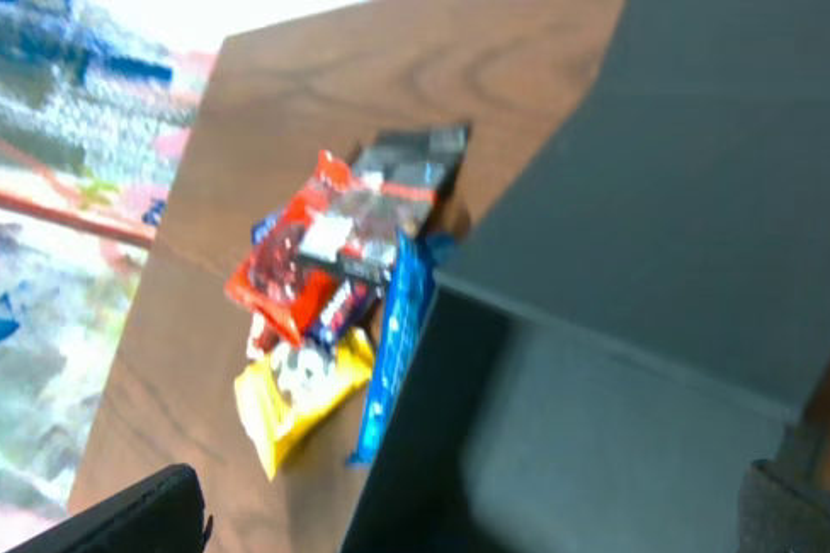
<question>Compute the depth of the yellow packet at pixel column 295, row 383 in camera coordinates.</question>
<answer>47.9 cm</answer>
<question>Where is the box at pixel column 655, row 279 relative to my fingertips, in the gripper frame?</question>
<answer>right by 8.9 cm, down by 2.6 cm and forward by 16.8 cm</answer>
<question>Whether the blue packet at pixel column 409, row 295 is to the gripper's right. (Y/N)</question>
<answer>N</answer>
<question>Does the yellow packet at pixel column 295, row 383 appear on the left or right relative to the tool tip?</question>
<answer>left</answer>
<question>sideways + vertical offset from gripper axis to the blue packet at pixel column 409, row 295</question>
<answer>left by 4.0 cm and down by 8.6 cm</answer>
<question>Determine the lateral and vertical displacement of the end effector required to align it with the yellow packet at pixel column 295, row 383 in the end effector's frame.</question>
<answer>left by 14.8 cm and down by 19.1 cm</answer>
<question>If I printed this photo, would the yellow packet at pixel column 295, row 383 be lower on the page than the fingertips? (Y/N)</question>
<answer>N</answer>
